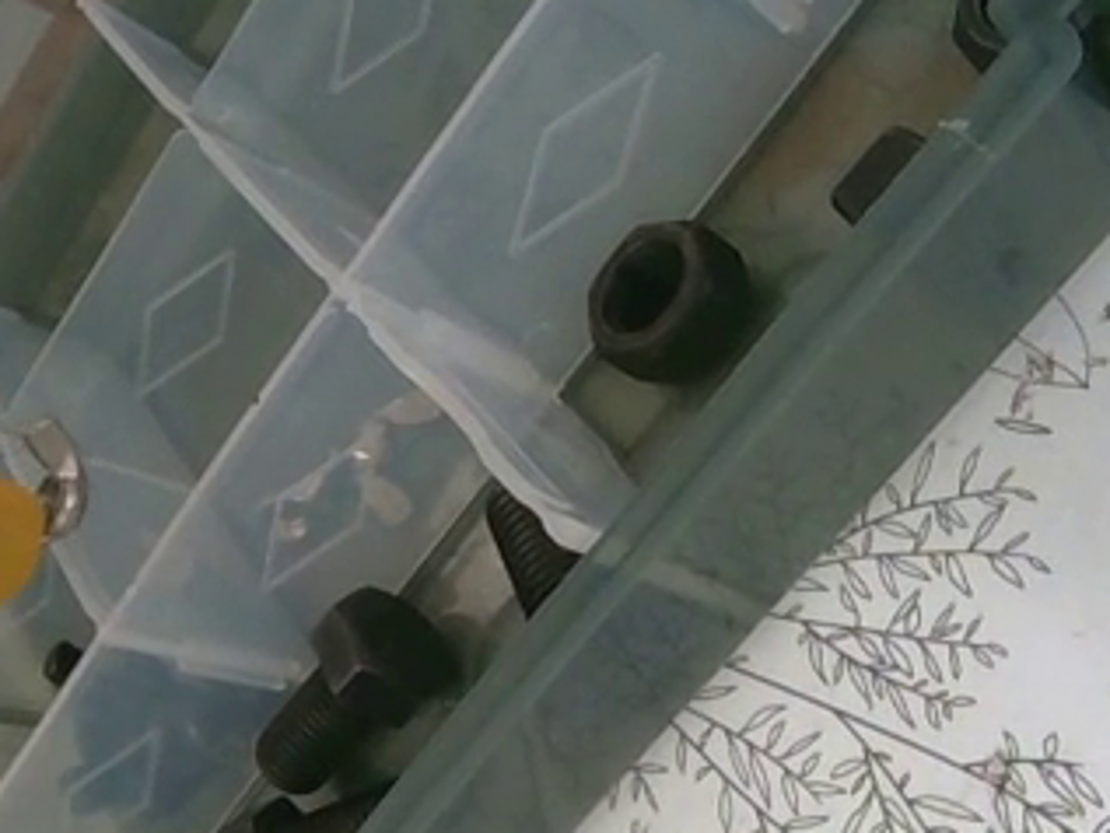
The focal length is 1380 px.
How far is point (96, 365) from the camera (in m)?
0.277
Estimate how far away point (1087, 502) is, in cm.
18.6
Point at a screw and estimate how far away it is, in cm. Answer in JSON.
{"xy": [386, 659], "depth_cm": 24.1}
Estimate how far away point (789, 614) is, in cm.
21.3
